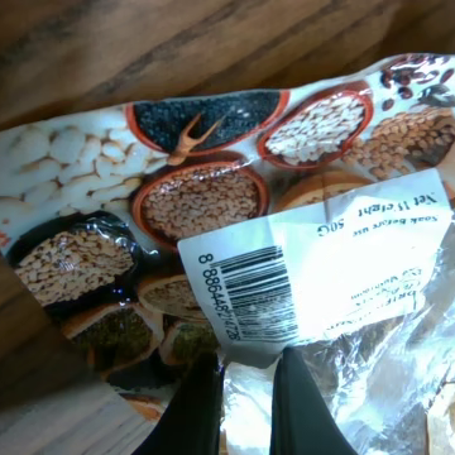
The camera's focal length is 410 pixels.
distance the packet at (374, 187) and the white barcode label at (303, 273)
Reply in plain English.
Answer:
The actual distance between the packet at (374, 187) and the white barcode label at (303, 273) is close to 2.2 cm.
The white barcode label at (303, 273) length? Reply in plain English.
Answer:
The longest measurement of the white barcode label at (303, 273) is around 5.5 cm.
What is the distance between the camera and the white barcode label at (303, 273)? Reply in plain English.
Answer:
Looking through the camera, the white barcode label at (303, 273) is about 8.1 cm away.
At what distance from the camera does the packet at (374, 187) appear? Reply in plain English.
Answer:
The camera sees the packet at (374, 187) at a depth of 8.0 cm.
